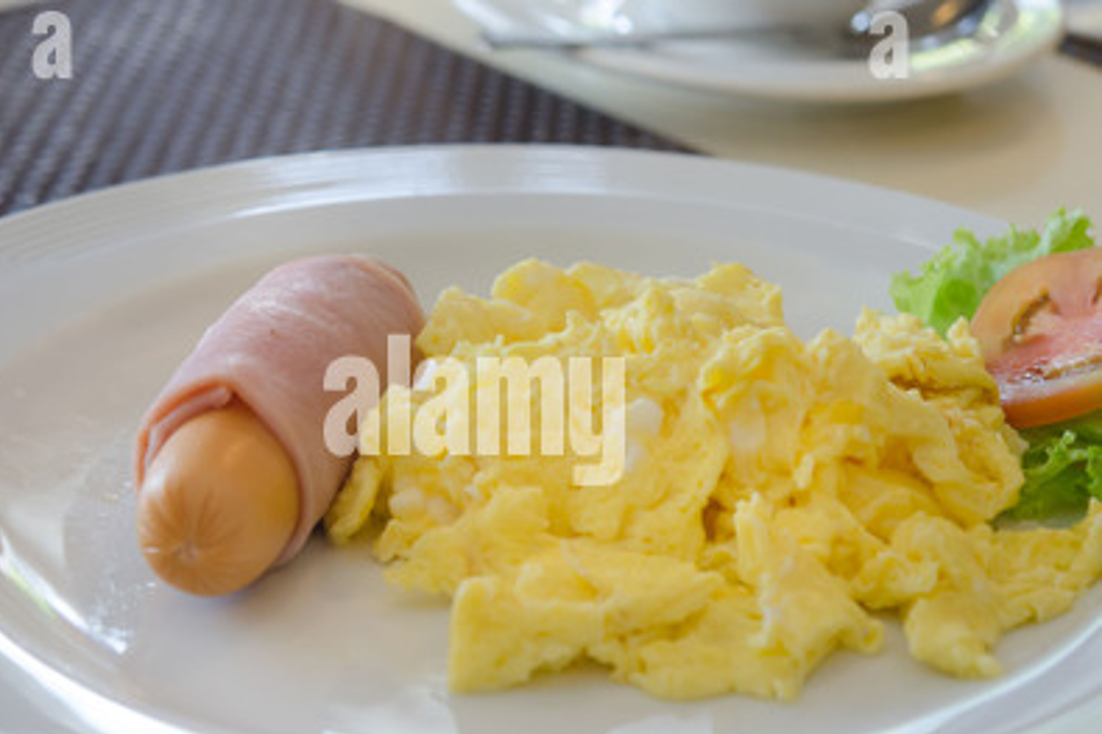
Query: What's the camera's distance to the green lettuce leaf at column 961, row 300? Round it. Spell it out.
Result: Seventeen inches
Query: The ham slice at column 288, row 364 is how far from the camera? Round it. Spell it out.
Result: Fifteen inches
